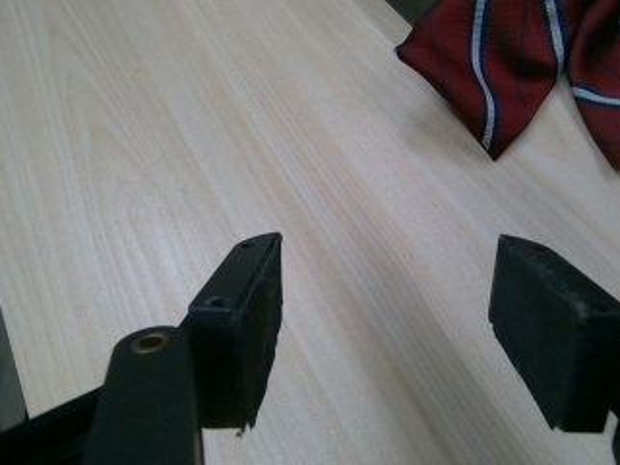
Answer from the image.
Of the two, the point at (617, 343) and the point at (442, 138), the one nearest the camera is the point at (617, 343).
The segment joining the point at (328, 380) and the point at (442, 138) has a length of 11 centimeters.
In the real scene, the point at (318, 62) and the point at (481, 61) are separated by 8 centimeters, point to point.
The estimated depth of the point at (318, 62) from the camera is 21 centimeters.
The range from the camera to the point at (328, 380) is 16 centimeters.
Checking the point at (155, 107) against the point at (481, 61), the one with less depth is the point at (481, 61).
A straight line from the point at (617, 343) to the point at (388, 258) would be 11 centimeters long.
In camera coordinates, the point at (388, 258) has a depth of 17 centimeters.
